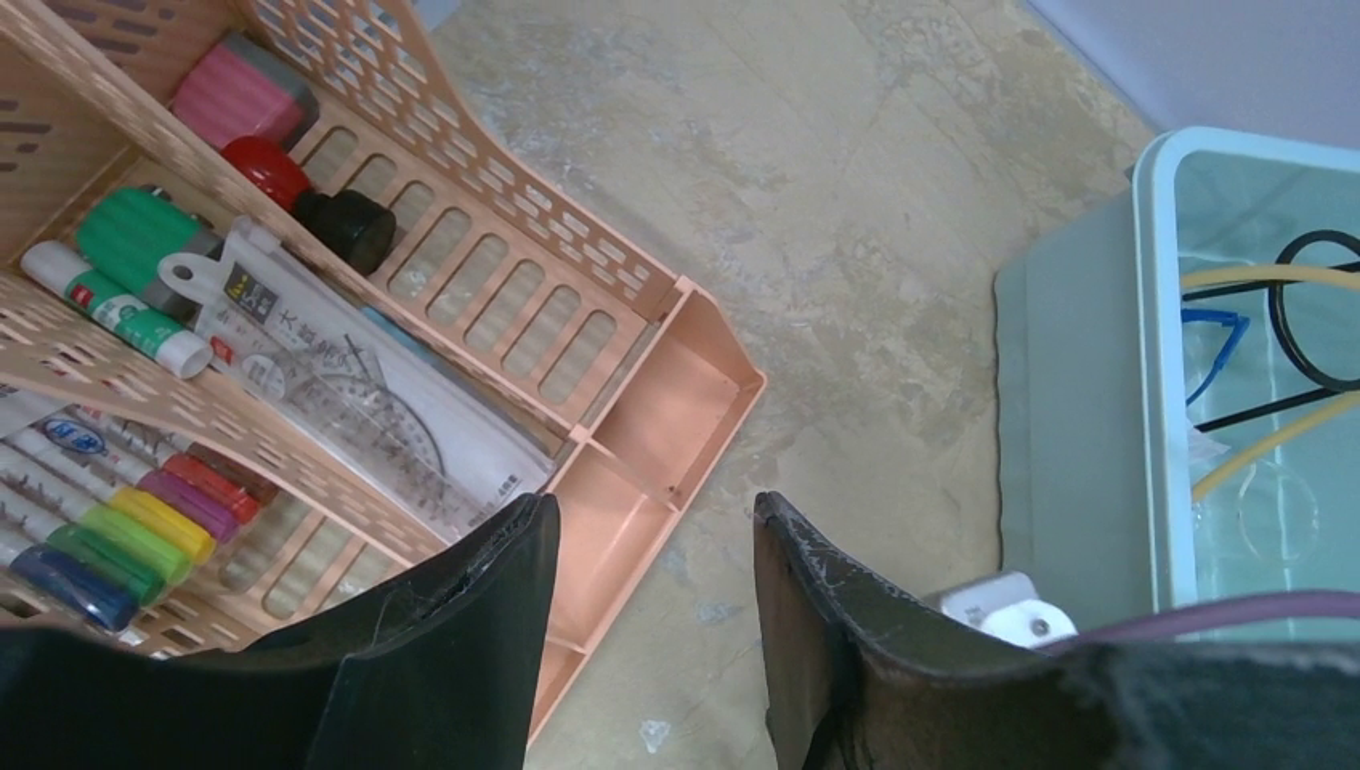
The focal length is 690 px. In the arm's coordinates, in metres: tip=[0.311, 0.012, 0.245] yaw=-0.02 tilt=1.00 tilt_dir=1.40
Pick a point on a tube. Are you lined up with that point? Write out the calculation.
Tube: pixel (53, 265)
Where the gripper would land, going straight down: (573, 501)
Error right in the picture ≈ -0.238 m
Error up in the picture ≈ 0.103 m
Picture right, in the arm's axes = (cos(yaw), sin(yaw)) = (cos(-0.02), sin(-0.02)) = (1.000, -0.020)
Picture up, in the arm's axes = (-sin(yaw), cos(yaw)) = (0.020, 1.000)
Move = error right * picture right + error up * picture up = -0.238 * (1.000, -0.020) + 0.103 * (0.020, 1.000) = (-0.236, 0.108) m
Target = tip + move = (0.311, 0.012) + (-0.236, 0.108) = (0.075, 0.120) m
Distance to move = sqrt((-0.236)^2 + 0.108^2) = 0.260 m
Lined up (within 0.02 m)? 0.260 >= 0.02, so no
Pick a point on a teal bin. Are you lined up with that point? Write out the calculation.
Teal bin: pixel (1126, 552)
Where the gripper would land, going straight down: (573, 501)
Error right in the picture ≈ 0.236 m
Error up in the picture ≈ -0.020 m
Picture right, in the arm's axes = (cos(yaw), sin(yaw)) = (cos(-0.02), sin(-0.02)) = (1.000, -0.020)
Picture up, in the arm's axes = (-sin(yaw), cos(yaw)) = (0.020, 1.000)
Move = error right * picture right + error up * picture up = 0.236 * (1.000, -0.020) + (-0.020) * (0.020, 1.000) = (0.236, -0.025) m
Target = tip + move = (0.311, 0.012) + (0.236, -0.025) = (0.547, -0.013) m
Distance to move = sqrt(0.236^2 + (-0.025)^2) = 0.237 m
Lined up (within 0.02 m)? 0.237 >= 0.02, so no
